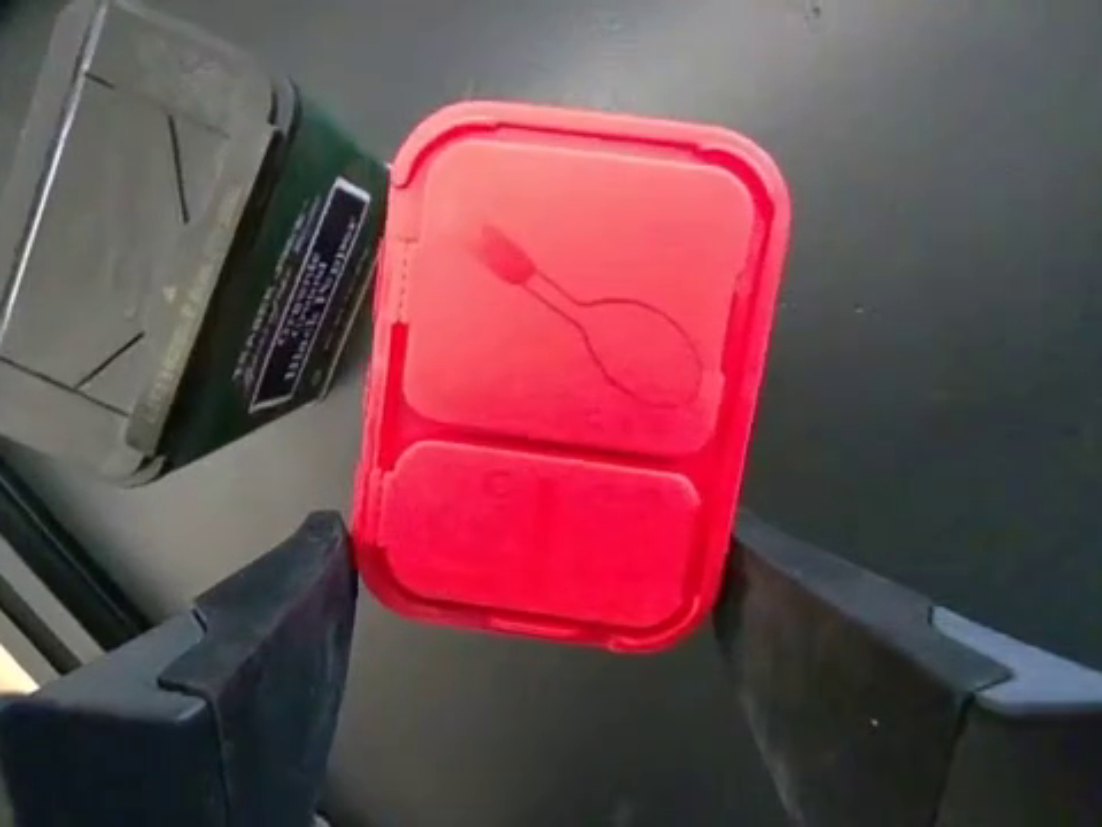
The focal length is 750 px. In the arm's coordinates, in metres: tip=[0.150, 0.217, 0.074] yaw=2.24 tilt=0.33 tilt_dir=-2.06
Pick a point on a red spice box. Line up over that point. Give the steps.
Red spice box: pixel (570, 366)
Where the gripper would land: (529, 550)
Error right in the image ~ 0.006 m
Error up in the image ~ 0.027 m
Image right, in the arm's axes = (cos(yaw), sin(yaw)) = (cos(2.24), sin(2.24)) = (-0.620, 0.784)
Image up, in the arm's axes = (-sin(yaw), cos(yaw)) = (-0.784, -0.620)
Move = error right * image right + error up * image up = 0.006 * (-0.620, 0.784) + 0.027 * (-0.784, -0.620) = (-0.025, -0.012) m
New position = tip + move = (0.150, 0.217) + (-0.025, -0.012) = (0.125, 0.205) m
Distance to move = sqrt((-0.025)**2 + (-0.012)**2) = 0.028 m
Already lined up (within 0.02 m)? 0.028 >= 0.02, so no
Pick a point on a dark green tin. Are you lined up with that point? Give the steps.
Dark green tin: pixel (157, 253)
Where the gripper would land: (529, 550)
Error right in the image ~ -0.048 m
Error up in the image ~ 0.042 m
Image right, in the arm's axes = (cos(yaw), sin(yaw)) = (cos(2.24), sin(2.24)) = (-0.620, 0.784)
Image up, in the arm's axes = (-sin(yaw), cos(yaw)) = (-0.784, -0.620)
Move = error right * image right + error up * image up = -0.048 * (-0.620, 0.784) + 0.042 * (-0.784, -0.620) = (-0.003, -0.064) m
New position = tip + move = (0.150, 0.217) + (-0.003, -0.064) = (0.147, 0.153) m
Distance to move = sqrt((-0.003)**2 + (-0.064)**2) = 0.064 m
Lined up (within 0.02 m)? 0.064 >= 0.02, so no
